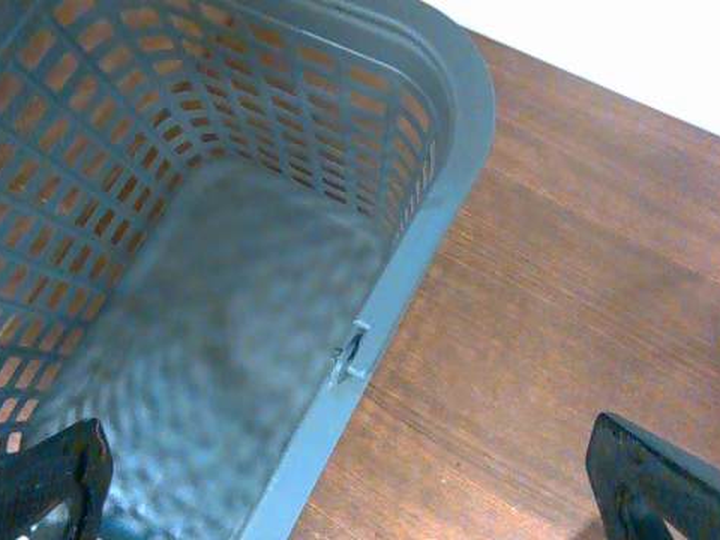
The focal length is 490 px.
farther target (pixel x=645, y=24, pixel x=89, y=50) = pixel x=645, y=24
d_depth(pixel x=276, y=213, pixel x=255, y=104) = 11.1 centimeters
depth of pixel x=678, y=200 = 49.5 centimeters
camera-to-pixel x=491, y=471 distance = 44.2 centimeters
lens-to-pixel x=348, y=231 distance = 47.7 centimeters
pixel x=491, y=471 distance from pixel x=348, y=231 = 25.9 centimeters
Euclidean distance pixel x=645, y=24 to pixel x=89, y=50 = 47.7 centimeters
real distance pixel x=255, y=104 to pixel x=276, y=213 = 13.3 centimeters
